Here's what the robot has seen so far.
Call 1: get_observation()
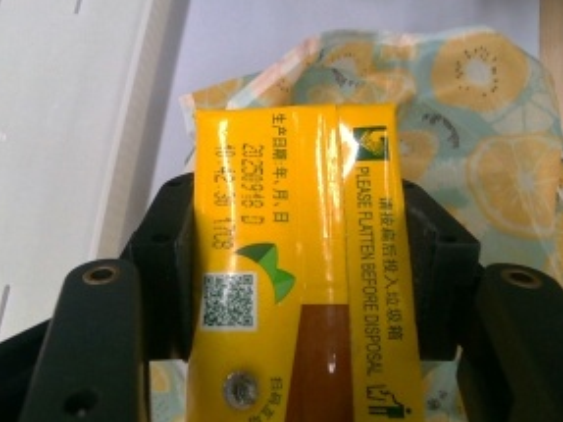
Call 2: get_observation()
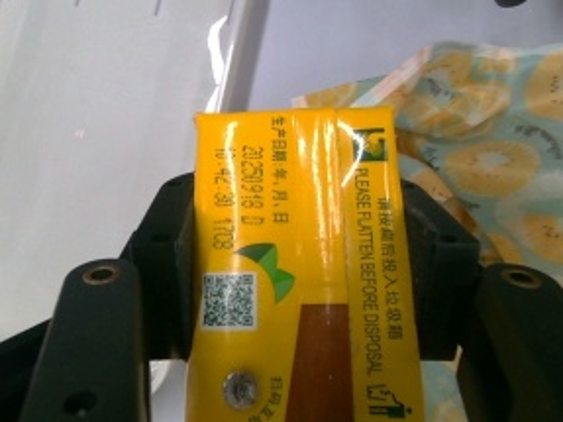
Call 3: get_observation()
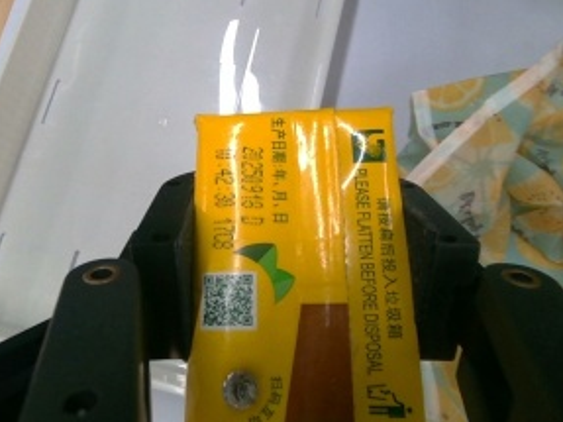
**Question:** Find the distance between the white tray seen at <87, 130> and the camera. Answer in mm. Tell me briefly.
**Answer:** Maybe 290 millimetres.

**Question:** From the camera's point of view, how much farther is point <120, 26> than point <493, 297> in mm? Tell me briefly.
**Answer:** Approximately 236 millimetres.

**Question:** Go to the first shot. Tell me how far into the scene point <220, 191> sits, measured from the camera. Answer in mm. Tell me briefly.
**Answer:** 93 millimetres.

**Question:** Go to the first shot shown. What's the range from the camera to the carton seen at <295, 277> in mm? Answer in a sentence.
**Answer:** That's 87 millimetres.

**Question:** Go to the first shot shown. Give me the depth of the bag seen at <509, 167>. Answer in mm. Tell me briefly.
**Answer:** Roughly 193 millimetres from the viewpoint.

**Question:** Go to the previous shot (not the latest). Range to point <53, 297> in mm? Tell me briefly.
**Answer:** 265 millimetres or so.

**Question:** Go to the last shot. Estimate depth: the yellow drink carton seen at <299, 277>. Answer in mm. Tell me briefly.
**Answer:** Looks like 87 millimetres.

